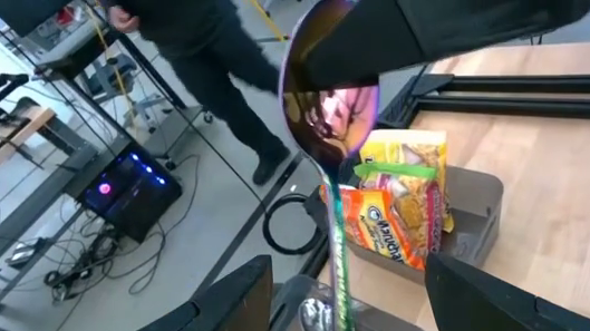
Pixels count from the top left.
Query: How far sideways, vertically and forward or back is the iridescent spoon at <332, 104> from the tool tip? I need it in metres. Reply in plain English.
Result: About 0.004 meters to the left, 0.045 meters up and 0.025 meters forward.
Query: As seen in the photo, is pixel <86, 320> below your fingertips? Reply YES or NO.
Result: YES.
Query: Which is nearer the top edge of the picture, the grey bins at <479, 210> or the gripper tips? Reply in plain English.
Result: The grey bins at <479, 210> is nearer the top of the picture than the gripper tips.
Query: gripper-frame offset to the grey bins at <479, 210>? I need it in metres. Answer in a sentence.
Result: Move the gripper 0.210 meters to the right, 0.118 meters down and 0.352 meters forward.
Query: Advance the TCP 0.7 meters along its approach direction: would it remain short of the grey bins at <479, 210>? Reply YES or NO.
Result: NO
